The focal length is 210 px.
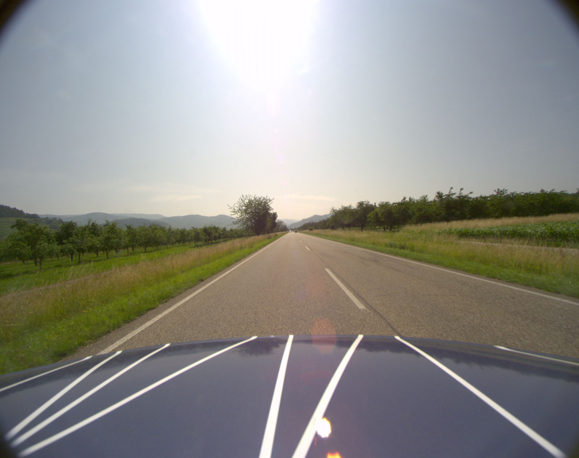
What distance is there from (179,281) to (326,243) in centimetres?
1754

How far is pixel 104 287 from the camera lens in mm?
5823

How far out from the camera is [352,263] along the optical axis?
383 inches

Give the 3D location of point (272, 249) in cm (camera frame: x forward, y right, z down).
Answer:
(1820, -151, 185)

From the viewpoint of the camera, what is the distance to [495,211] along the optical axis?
46609 millimetres

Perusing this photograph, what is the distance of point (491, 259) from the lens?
798 cm

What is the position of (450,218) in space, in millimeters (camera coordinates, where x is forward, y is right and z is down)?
(41690, 32812, -2184)

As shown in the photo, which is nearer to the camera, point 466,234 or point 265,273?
point 265,273

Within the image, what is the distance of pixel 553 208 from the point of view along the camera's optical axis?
5077 cm

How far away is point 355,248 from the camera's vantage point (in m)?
16.6

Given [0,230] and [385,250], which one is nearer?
[385,250]

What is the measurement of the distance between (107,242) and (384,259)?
33.4m

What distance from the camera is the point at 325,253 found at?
1401 cm

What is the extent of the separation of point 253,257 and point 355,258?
6.38 meters

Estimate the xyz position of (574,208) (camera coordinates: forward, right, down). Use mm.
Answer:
(51695, 72430, -5093)

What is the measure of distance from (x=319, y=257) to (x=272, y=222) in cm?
5012

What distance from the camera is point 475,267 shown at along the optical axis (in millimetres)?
7859

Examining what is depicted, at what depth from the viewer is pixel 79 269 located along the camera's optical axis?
2102 centimetres

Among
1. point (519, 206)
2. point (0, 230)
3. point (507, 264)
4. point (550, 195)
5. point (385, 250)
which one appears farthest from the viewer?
point (550, 195)

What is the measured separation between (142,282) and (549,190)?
8289 cm

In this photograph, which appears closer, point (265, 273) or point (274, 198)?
point (265, 273)

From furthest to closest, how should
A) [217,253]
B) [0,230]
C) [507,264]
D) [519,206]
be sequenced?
1. [519,206]
2. [0,230]
3. [217,253]
4. [507,264]

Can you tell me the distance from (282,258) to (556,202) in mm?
77965
